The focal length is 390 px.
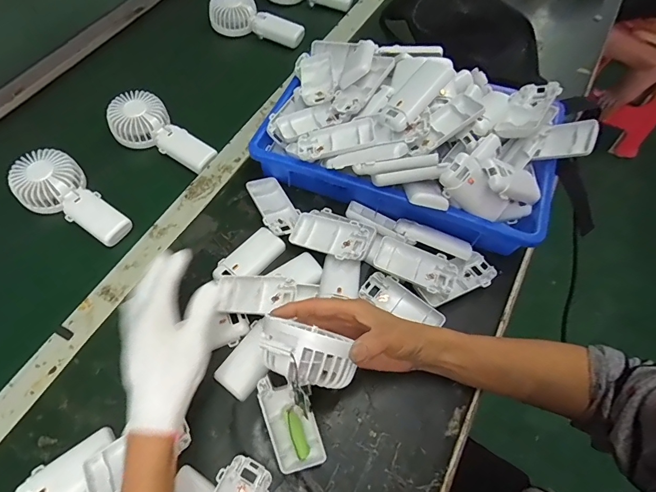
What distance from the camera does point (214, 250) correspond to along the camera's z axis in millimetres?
489

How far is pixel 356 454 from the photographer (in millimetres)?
386

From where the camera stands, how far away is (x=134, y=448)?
27.2 centimetres

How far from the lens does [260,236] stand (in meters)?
0.494

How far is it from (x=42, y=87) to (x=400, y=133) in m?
0.619

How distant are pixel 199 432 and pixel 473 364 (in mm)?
282

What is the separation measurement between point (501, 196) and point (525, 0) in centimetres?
66.2

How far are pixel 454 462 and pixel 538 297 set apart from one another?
1.154 metres

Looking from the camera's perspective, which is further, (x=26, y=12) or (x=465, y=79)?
(x=26, y=12)

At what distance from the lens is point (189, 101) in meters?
0.697

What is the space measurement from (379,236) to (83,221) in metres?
0.392

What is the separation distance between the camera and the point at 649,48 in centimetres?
140.6

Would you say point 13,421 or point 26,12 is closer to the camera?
point 13,421

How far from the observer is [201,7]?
776 millimetres

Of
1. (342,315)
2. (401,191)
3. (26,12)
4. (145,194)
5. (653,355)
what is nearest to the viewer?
(342,315)

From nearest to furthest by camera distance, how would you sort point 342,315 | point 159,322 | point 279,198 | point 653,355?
point 159,322 < point 342,315 < point 279,198 < point 653,355

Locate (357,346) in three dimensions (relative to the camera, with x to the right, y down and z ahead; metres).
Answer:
(0.022, 0.081, 0.313)

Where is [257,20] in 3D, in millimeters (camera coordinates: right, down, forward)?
(-137, -433, 733)

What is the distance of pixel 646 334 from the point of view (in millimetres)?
1399

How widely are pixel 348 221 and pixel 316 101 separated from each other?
177mm

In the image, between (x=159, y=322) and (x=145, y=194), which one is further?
(x=145, y=194)

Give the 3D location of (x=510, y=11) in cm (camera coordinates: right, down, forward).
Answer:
(27.5, -35.7, 61.3)

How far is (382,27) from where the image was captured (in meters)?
0.671
